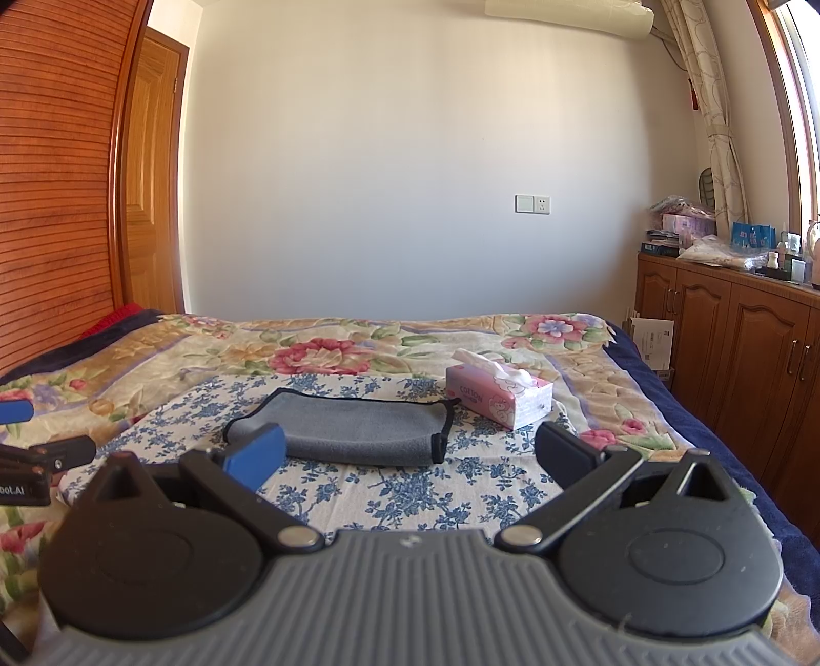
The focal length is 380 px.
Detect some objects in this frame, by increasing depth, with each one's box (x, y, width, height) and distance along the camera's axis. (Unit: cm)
- blue floral white cloth: [60, 374, 500, 164]; 40.8 cm
- pink tissue box: [446, 364, 107, 66]; 49.9 cm
- gray folded towel: [223, 388, 236, 78]; 50.1 cm
- floral blanket: [0, 314, 820, 348]; 69.9 cm
- white plastic bag: [679, 235, 89, 37]; 109.8 cm
- wooden door: [672, 269, 60, 156]; 112.6 cm
- pink tissue box: [663, 214, 53, 37]; 129.9 cm
- white plastic bag: [650, 195, 65, 26]; 136.9 cm
- white cardboard box: [629, 317, 45, 55]; 141.1 cm
- wooden door: [635, 257, 41, 62]; 148.7 cm
- white wall socket: [535, 196, 16, 19]; 165.6 cm
- wooden door: [125, 29, 63, 284]; 165.9 cm

